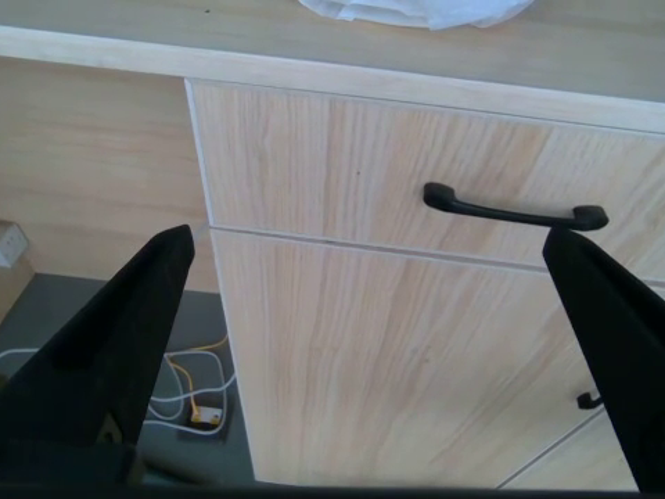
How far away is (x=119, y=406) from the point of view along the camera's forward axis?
8.6 centimetres

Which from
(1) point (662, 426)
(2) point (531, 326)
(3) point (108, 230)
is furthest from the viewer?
(3) point (108, 230)

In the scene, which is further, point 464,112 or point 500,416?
point 500,416

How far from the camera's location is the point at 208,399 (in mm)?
1131

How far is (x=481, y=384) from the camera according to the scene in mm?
541

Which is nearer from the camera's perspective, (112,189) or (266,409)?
(266,409)

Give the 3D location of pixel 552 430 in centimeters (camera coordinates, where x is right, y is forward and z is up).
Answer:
(30.1, 61.1, -24.8)

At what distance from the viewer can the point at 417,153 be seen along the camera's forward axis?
1.040ft

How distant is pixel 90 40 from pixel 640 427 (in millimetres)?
330

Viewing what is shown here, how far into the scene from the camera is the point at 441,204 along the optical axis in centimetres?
32.9

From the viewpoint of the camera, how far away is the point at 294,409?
2.170ft

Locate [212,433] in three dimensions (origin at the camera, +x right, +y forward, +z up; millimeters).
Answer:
(-288, 1087, -443)

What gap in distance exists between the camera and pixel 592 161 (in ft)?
1.00

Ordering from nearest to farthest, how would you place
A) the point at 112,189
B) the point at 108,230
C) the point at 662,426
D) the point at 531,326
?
the point at 662,426
the point at 531,326
the point at 112,189
the point at 108,230

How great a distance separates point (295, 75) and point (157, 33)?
0.09 metres

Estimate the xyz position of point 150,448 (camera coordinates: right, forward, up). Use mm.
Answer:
(-427, 1057, -467)

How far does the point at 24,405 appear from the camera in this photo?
0.231 feet

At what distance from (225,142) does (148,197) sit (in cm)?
81.9

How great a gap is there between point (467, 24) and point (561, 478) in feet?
2.45

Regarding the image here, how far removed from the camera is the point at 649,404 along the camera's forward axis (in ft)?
0.28

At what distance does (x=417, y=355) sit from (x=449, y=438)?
0.799 ft

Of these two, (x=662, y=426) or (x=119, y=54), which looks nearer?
(x=662, y=426)

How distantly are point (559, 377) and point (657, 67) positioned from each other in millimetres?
345
